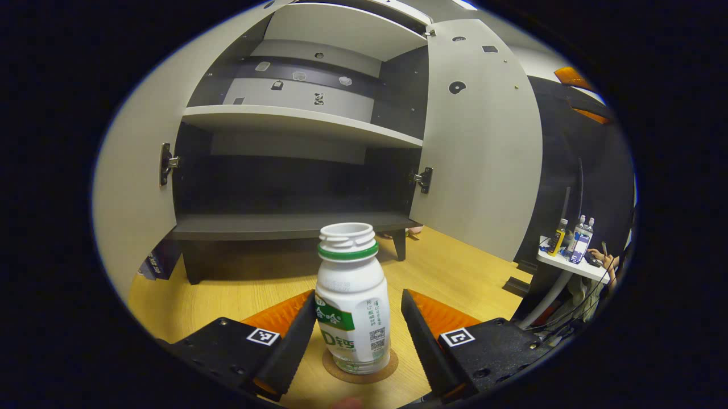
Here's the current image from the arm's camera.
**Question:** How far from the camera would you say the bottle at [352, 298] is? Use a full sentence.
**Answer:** The bottle at [352, 298] has a depth from the camera of 10 centimeters.

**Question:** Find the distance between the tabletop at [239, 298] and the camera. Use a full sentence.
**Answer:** The range from the camera to the tabletop at [239, 298] is 22 centimeters.

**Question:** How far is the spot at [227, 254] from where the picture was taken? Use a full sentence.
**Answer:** The distance from the camera to the spot at [227, 254] comes out to 32 centimeters.

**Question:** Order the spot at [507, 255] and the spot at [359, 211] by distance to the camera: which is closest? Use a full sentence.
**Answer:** Out of the spot at [507, 255] and the spot at [359, 211], closest to the camera is the spot at [507, 255].

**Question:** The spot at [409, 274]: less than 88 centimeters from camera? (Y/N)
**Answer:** Y

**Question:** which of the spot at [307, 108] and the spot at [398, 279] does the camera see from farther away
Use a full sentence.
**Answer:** Of the two, the spot at [307, 108] and the spot at [398, 279], the farther is the spot at [307, 108].

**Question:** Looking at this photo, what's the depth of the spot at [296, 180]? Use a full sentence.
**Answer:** Looking through the camera, the spot at [296, 180] is about 49 centimeters away.

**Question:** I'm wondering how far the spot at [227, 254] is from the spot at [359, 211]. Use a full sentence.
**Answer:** A straight line from the spot at [359, 211] to the spot at [227, 254] would be 33 centimeters long.

